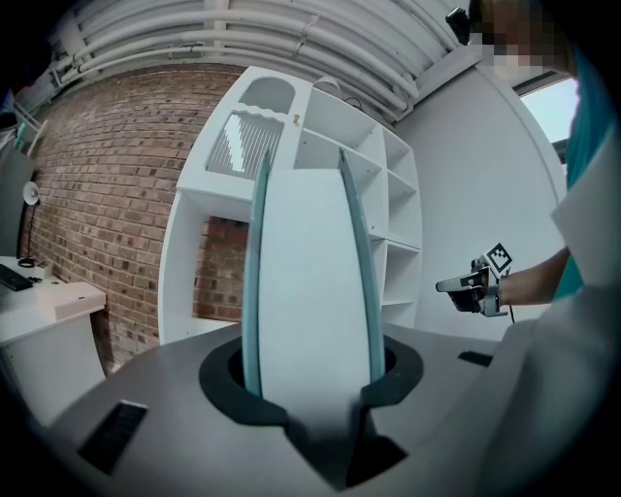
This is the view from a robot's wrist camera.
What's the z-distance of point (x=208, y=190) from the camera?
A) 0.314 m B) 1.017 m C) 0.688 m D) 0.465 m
A
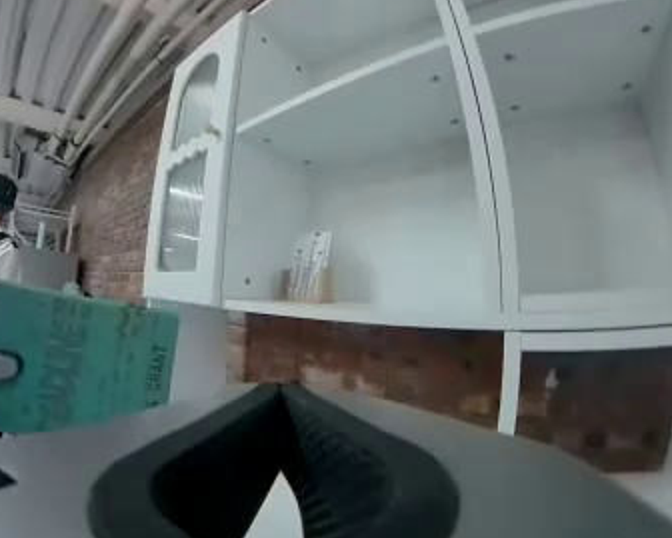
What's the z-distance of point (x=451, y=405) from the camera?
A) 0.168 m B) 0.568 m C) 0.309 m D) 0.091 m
B
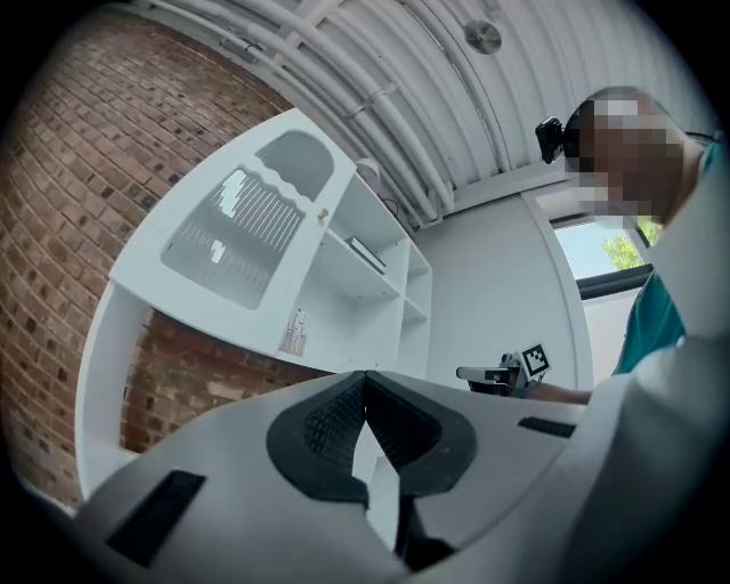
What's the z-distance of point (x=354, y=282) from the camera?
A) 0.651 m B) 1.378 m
A
